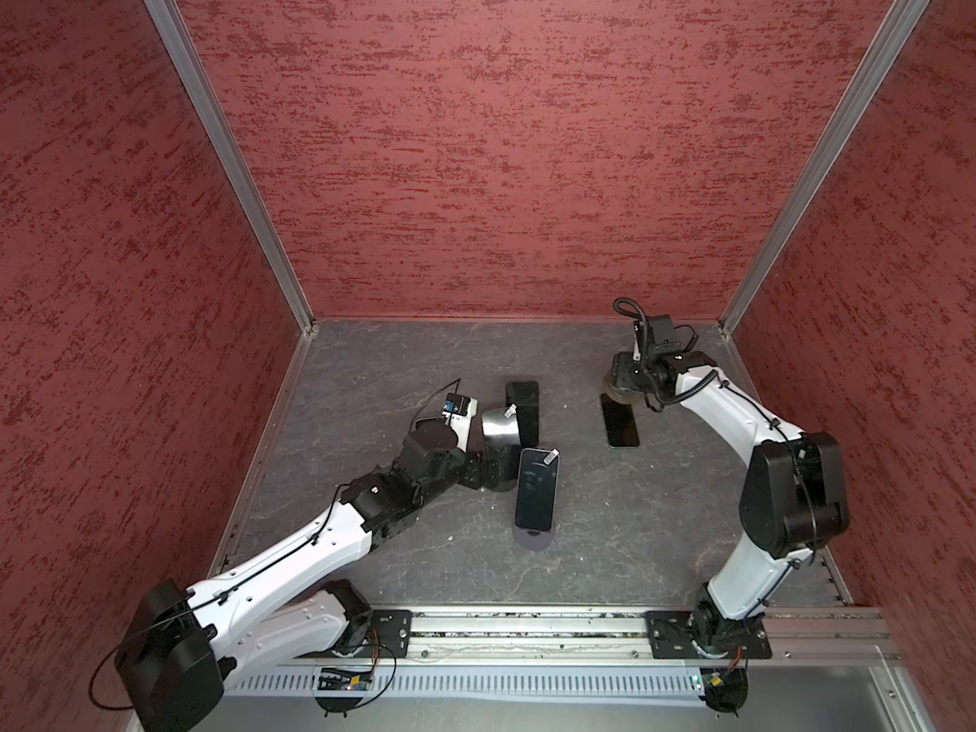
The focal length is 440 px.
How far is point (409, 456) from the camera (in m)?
0.58
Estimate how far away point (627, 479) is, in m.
0.94
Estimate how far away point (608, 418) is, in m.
1.01
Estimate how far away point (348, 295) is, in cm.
120.7
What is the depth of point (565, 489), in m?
0.93
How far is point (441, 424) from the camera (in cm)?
62.0
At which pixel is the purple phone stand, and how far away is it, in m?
(534, 539), 0.860 m
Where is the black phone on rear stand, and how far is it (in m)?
(526, 395), 0.938 m
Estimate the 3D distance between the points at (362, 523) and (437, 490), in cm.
12.9
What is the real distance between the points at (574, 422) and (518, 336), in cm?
30.1
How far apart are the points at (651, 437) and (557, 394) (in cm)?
23.6
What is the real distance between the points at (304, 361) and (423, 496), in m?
0.72
